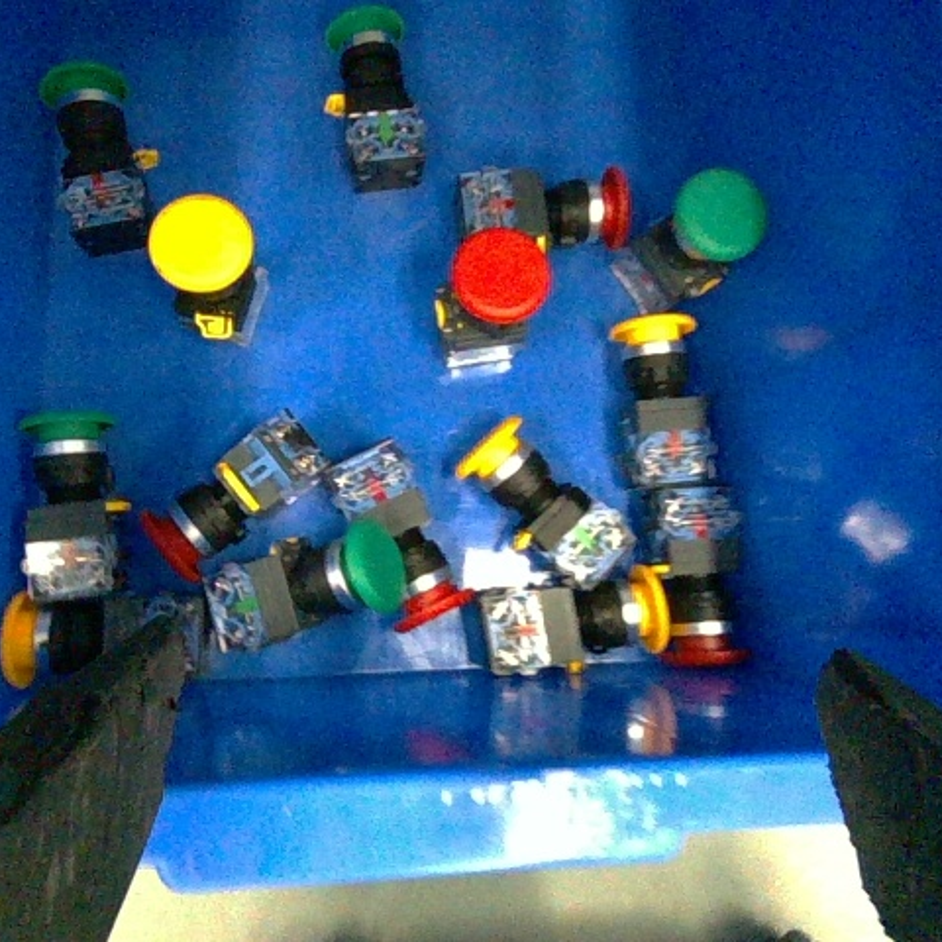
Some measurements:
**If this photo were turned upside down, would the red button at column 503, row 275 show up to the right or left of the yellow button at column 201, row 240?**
Left

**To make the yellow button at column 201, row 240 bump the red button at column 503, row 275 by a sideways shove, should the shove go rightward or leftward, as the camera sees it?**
Rightward

